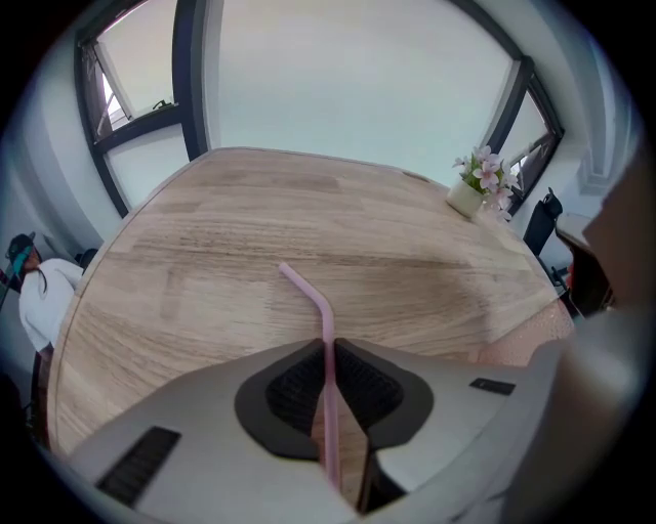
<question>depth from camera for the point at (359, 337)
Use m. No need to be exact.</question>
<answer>around 0.11 metres</answer>
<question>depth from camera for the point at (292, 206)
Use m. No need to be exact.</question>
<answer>around 0.21 metres</answer>
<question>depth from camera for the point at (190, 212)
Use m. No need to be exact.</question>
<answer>around 0.17 metres</answer>
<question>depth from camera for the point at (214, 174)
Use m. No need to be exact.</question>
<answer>around 0.25 metres</answer>
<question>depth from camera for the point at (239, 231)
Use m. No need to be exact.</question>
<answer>around 0.16 metres</answer>
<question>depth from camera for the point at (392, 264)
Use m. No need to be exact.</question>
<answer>around 0.17 metres</answer>
